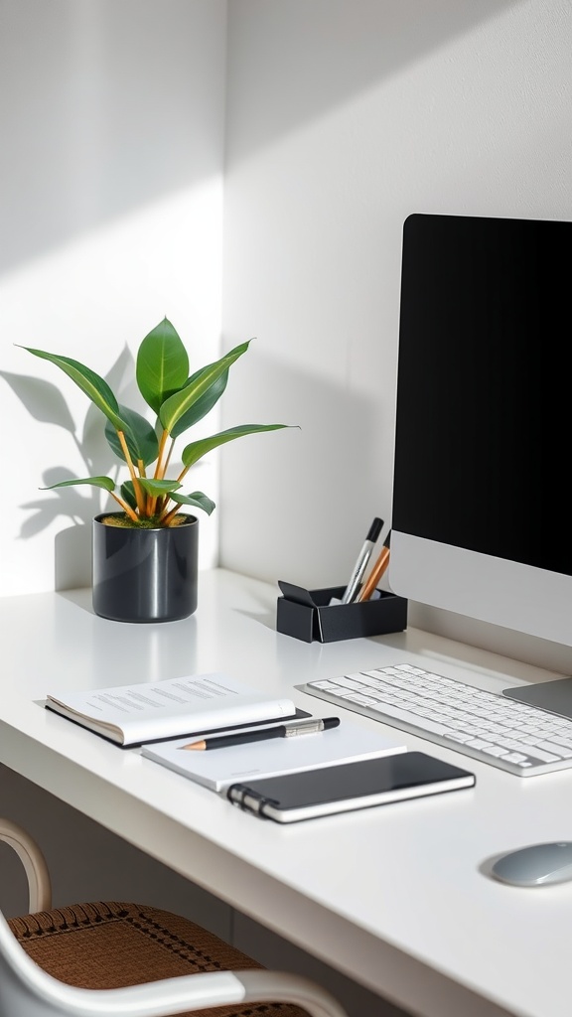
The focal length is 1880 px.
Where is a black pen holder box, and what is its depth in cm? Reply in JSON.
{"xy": [336, 617], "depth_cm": 187.3}
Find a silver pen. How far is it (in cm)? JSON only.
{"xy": [362, 560], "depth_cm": 191.6}
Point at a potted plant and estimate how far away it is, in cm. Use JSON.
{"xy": [148, 486], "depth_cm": 192.9}
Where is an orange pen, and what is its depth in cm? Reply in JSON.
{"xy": [375, 572], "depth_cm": 192.1}
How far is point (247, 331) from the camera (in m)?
2.17
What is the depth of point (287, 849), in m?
1.40
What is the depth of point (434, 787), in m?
1.49
